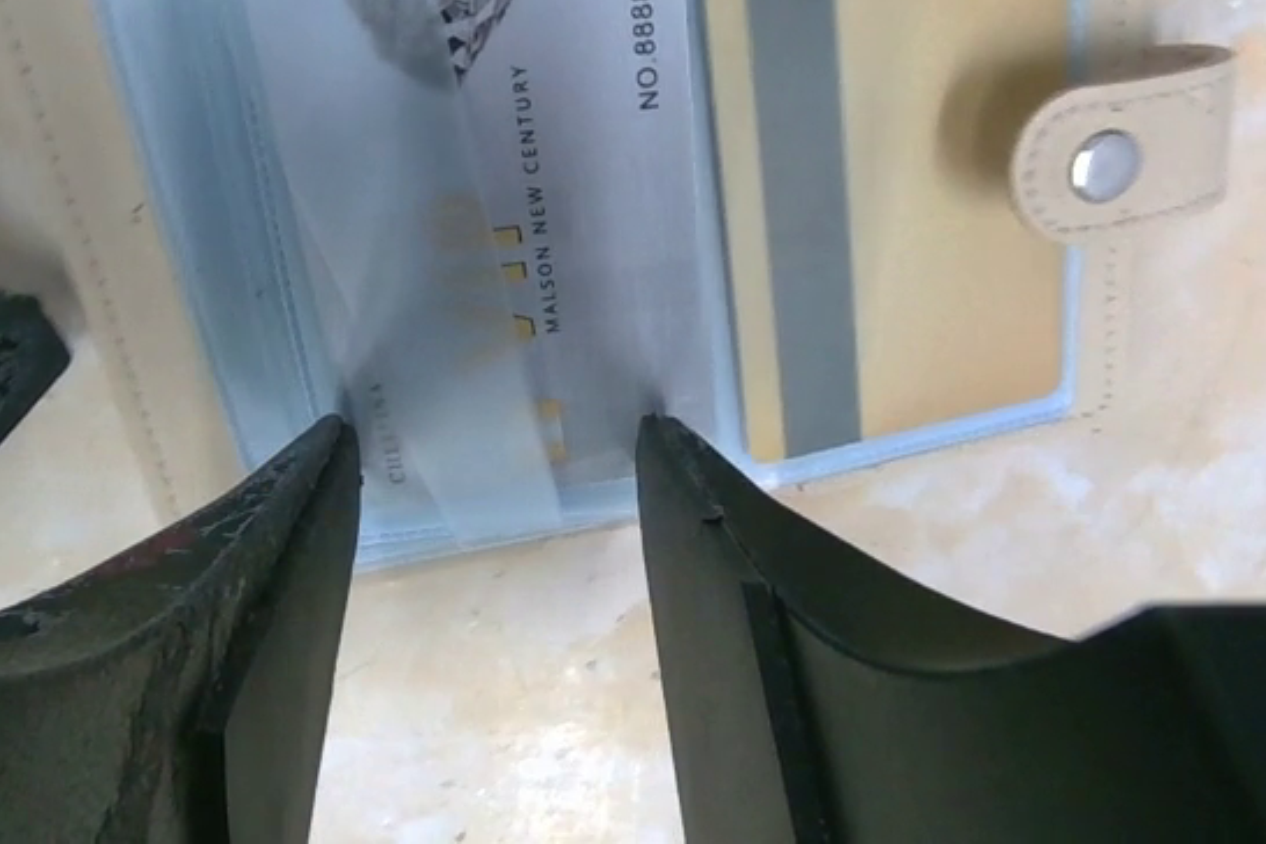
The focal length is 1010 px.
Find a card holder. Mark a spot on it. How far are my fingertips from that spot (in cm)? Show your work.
Where the fingertips would meet: at (502, 433), depth ≈ 14.9 cm
Card holder: at (587, 135), depth ≈ 14.2 cm
Ahead = object depth − fingertip depth = 14.2 − 14.9 = -0.7 cm
Right of the fingertips ≈ 1.2 cm
Down from the fingertips ≈ -4.3 cm
Distance = √(ahead² + right² + down²) = √((-0.7)² + 1.2² + (-4.3)²) = 4.5 cm
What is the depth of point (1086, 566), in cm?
18.6
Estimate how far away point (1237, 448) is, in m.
0.18
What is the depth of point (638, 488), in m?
0.15
